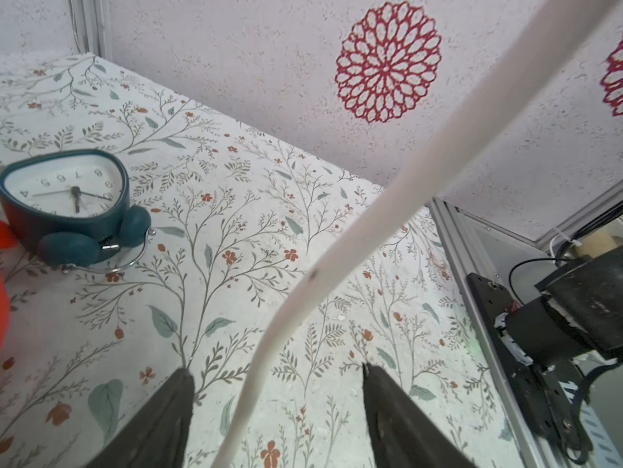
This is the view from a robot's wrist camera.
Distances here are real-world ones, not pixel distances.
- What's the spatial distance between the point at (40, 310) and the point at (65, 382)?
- about 5.6 cm
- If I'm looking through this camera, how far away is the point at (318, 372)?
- about 23.2 cm
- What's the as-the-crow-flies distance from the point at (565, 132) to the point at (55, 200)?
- about 71.9 cm
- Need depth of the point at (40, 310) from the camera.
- about 16.9 cm
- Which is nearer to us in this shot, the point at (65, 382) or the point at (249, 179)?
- the point at (65, 382)
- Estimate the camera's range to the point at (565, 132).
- about 50.0 cm
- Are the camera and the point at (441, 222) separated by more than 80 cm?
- no
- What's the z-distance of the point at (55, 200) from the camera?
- about 17.5 cm
